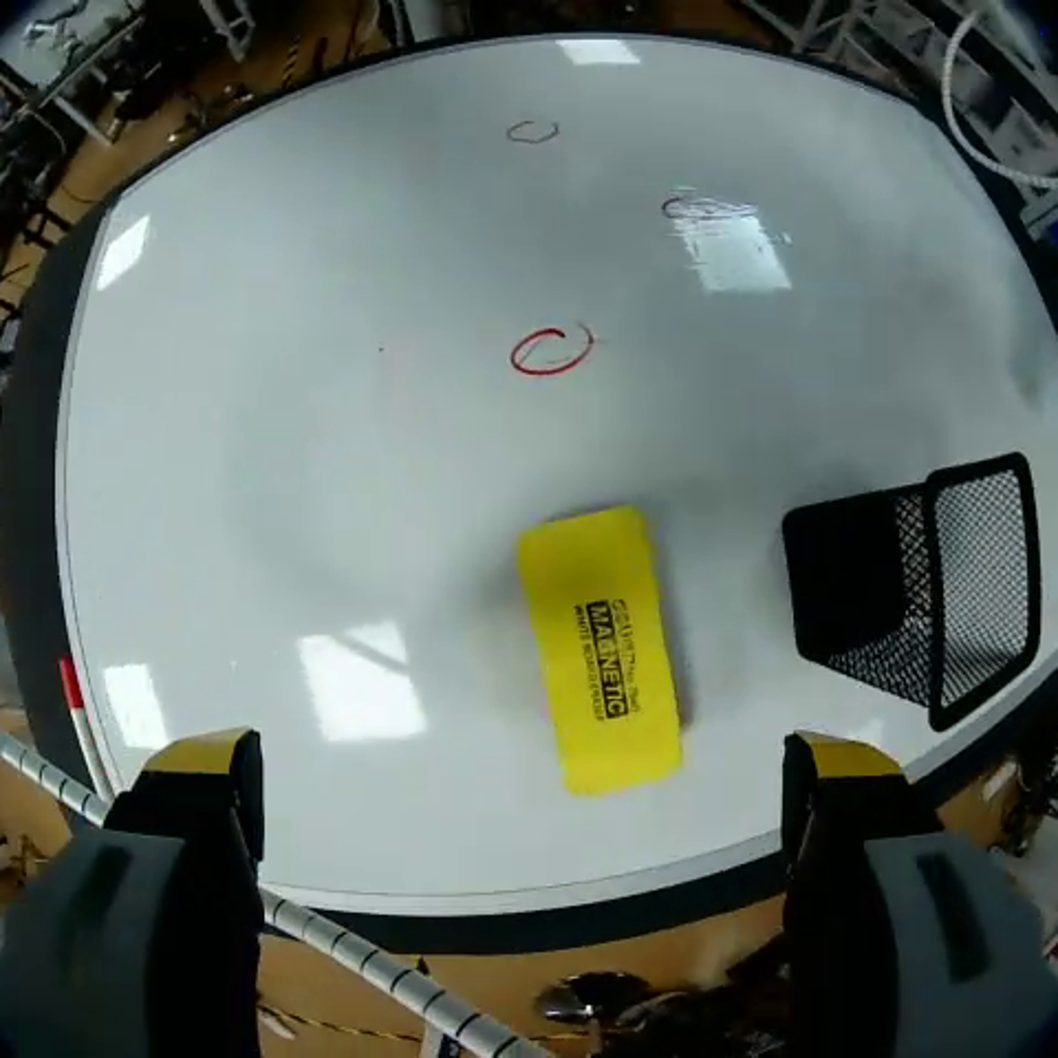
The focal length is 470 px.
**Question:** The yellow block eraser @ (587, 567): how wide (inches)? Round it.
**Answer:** 2 in

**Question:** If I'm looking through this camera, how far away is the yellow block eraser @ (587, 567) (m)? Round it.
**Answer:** 0.17 m

